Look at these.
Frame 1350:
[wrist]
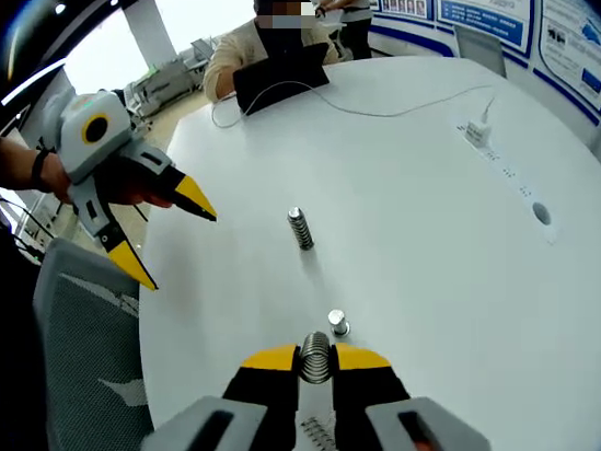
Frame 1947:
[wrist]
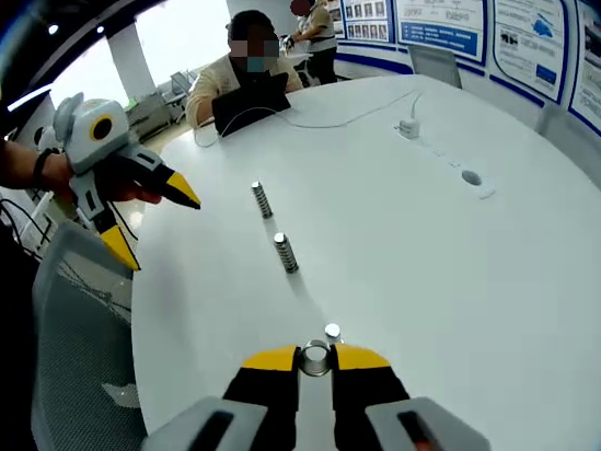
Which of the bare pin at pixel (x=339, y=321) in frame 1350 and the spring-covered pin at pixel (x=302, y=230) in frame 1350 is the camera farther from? the spring-covered pin
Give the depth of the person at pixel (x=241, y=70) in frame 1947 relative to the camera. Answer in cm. Maybe 77.7 centimeters.
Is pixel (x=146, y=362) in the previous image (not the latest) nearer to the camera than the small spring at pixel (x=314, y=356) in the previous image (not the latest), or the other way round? The small spring at pixel (x=314, y=356) in the previous image (not the latest) is closer.
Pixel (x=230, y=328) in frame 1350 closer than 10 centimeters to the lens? no
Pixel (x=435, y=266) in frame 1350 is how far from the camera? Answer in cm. Estimated at 20.6 centimeters.
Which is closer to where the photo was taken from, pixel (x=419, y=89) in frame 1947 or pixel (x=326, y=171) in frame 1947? Looks like pixel (x=326, y=171) in frame 1947.
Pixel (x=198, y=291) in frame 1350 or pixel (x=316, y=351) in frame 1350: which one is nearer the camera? That's pixel (x=316, y=351) in frame 1350.
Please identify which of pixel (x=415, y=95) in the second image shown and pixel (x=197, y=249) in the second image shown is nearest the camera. I'd say pixel (x=197, y=249) in the second image shown.
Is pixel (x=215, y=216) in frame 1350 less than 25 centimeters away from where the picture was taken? yes
